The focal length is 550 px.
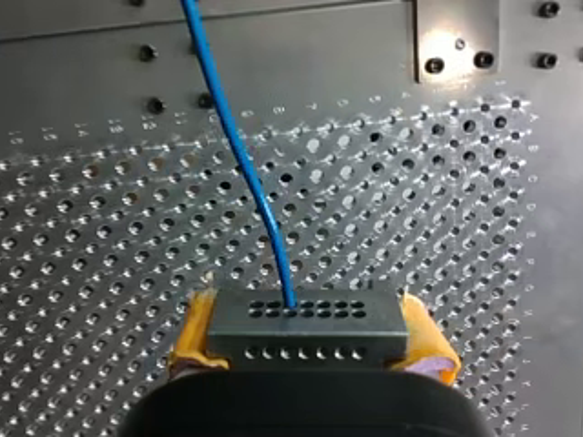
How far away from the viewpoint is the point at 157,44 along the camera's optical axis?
32.7 cm

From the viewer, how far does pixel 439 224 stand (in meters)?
0.371

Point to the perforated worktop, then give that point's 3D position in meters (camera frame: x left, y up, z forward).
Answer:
(48, 274), at (0.159, -0.037, 0.363)

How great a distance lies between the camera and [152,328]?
1.241 feet

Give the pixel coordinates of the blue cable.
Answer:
(254, 182)

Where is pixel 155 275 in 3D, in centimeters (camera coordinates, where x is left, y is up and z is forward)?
(9.1, -3.9, 36.8)

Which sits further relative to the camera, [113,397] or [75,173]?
[113,397]

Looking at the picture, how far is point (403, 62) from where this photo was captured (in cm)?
34.0

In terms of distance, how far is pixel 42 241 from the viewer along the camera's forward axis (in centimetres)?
35.8

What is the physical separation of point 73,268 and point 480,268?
0.276 metres

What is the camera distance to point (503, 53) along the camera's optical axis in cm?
34.1

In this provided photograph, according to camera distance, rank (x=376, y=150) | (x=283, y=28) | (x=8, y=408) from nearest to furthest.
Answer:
1. (x=283, y=28)
2. (x=376, y=150)
3. (x=8, y=408)

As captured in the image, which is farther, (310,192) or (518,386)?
(518,386)

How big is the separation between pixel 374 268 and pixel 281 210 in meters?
0.077

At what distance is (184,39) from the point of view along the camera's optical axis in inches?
12.88

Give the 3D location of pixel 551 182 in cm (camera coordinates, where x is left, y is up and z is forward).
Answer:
(-17.4, 2.4, 36.7)

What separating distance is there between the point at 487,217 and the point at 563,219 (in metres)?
0.054

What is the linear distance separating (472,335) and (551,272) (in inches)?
2.79

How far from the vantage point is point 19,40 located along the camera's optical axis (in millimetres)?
322
